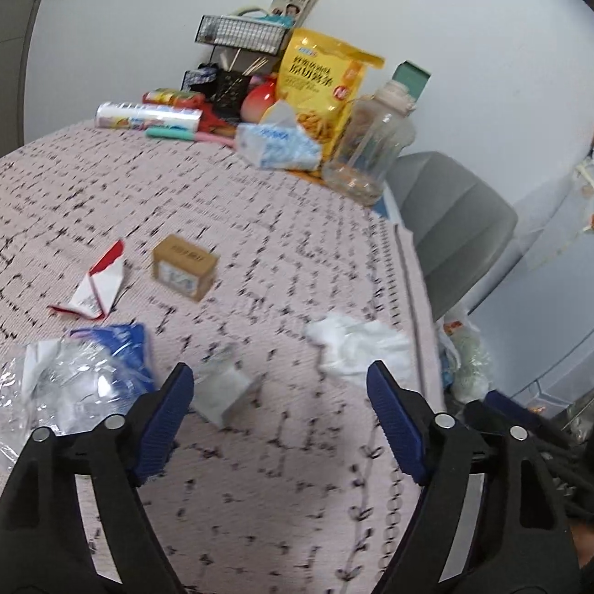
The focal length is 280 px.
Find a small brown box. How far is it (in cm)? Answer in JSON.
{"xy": [184, 265], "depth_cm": 19.2}
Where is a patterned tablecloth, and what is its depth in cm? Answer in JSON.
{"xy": [233, 503], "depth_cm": 12.4}
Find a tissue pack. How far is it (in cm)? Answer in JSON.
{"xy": [279, 146], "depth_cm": 40.3}
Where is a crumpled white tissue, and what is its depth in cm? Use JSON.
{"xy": [359, 345], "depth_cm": 19.6}
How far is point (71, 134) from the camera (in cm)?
33.9
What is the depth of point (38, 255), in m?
0.178
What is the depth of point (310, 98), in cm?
49.2
